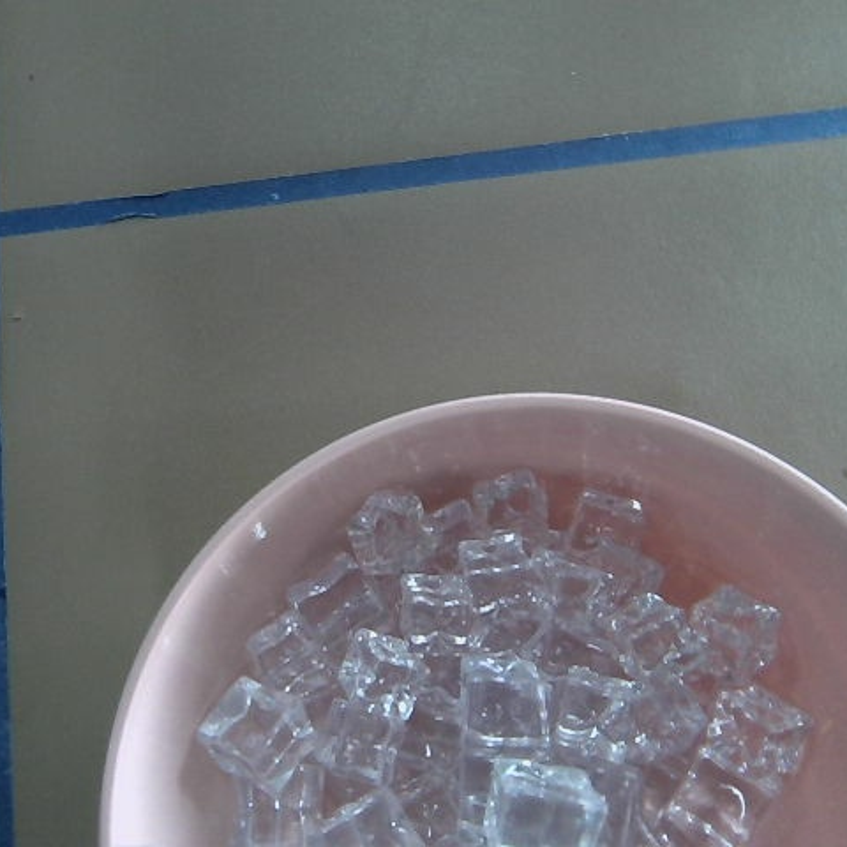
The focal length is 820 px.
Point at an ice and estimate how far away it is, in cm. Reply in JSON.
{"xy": [258, 733], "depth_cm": 23.8}
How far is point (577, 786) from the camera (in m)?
0.209
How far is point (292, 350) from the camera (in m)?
0.301
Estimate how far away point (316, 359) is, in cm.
30.0
